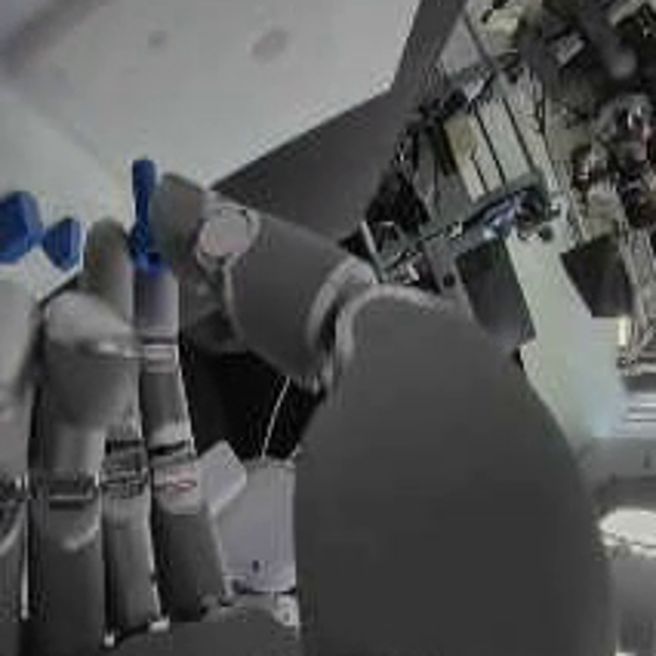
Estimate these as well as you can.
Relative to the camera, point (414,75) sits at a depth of 0.262 metres.
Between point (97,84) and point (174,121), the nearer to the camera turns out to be point (97,84).
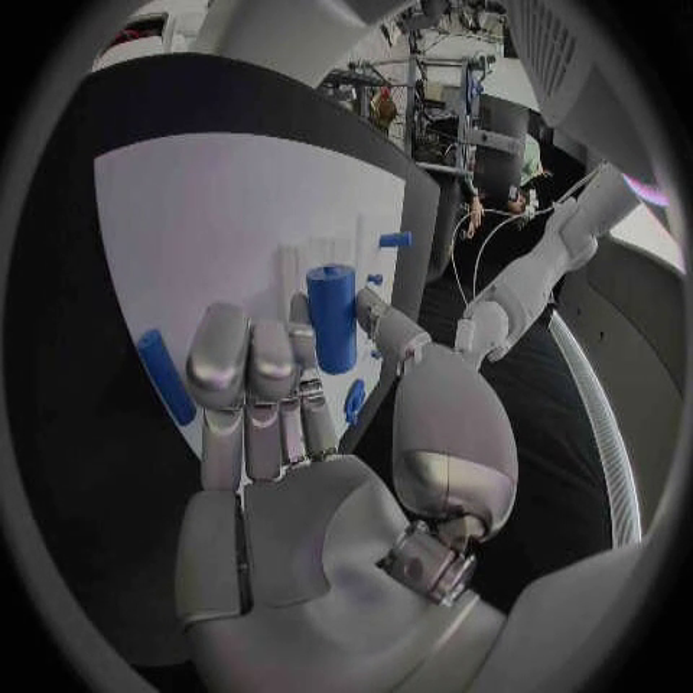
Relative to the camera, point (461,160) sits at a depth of 0.827 metres.
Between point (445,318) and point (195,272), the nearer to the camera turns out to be point (195,272).
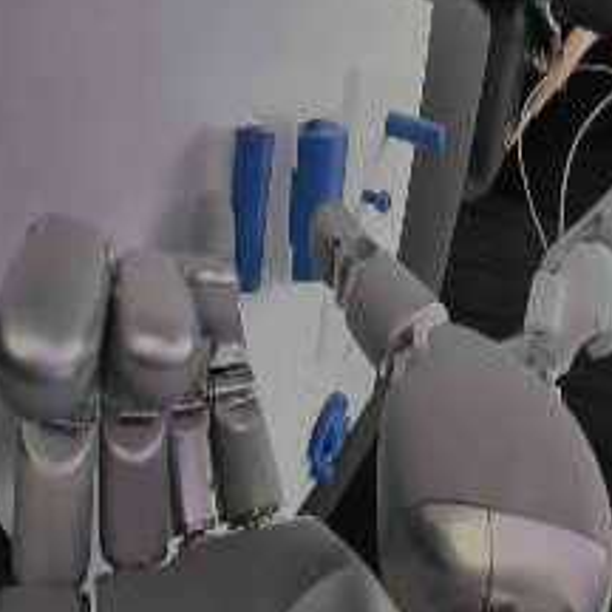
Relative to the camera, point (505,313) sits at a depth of 1.763 metres.
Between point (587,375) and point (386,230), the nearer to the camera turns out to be point (386,230).
